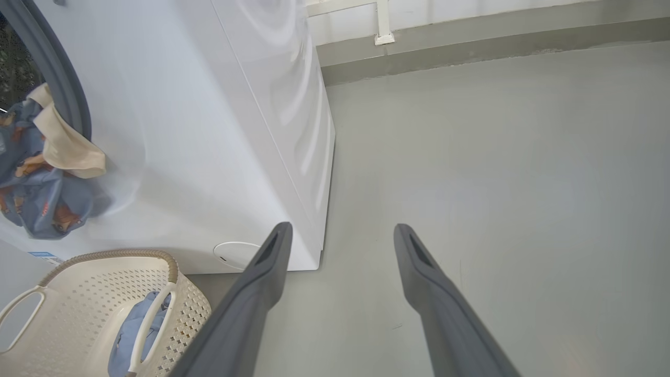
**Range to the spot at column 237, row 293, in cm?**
Roughly 6.6 cm from the viewpoint.

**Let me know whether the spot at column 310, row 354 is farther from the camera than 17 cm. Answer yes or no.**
yes

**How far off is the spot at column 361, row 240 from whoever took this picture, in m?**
The depth is 0.482 m.

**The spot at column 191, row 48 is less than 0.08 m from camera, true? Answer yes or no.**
no

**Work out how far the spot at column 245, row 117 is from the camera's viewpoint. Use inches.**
Estimated at 9.6 in.

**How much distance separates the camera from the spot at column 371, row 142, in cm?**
About 66.9 cm.

